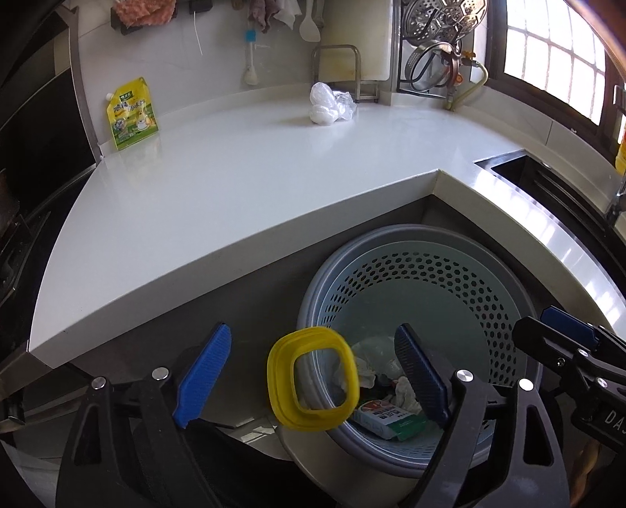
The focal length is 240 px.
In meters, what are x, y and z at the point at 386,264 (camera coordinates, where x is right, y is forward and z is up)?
(0.094, 0.296, -0.004)

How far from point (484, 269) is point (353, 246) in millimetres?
175

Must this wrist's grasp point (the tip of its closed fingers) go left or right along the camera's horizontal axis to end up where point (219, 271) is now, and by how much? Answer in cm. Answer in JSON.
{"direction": "left", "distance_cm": 7.0}

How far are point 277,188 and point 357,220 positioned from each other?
81mm

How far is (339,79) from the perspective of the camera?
0.53m

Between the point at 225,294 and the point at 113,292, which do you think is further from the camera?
the point at 225,294

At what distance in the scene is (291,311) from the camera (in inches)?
10.62

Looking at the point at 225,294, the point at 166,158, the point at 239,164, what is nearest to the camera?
the point at 225,294

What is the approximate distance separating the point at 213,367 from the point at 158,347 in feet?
0.45

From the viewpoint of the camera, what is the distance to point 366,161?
0.820ft

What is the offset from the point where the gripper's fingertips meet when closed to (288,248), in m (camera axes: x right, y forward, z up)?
(-0.020, 0.068, 0.045)

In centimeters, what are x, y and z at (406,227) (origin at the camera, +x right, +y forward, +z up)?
(10.8, 26.0, 4.0)

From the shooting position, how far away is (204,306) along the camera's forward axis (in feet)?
0.62

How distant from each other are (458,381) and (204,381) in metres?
0.10

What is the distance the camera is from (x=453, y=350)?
1.050 ft

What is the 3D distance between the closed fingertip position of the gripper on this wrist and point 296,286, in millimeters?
119

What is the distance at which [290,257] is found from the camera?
21.7 cm

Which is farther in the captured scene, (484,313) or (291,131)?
(291,131)

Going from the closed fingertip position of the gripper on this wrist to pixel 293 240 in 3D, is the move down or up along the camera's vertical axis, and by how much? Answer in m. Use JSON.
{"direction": "up", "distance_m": 0.052}

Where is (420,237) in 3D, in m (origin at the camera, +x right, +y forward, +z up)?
(0.129, 0.267, 0.029)

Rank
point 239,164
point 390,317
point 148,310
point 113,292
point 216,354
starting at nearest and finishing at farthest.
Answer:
point 216,354 → point 113,292 → point 148,310 → point 239,164 → point 390,317

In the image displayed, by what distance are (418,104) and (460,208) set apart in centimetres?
53.2

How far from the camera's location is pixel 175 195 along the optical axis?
214mm

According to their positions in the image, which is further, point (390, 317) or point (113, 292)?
point (390, 317)

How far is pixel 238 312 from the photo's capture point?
8.65 inches

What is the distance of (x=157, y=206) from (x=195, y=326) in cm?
12.6

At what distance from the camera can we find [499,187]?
0.23 m
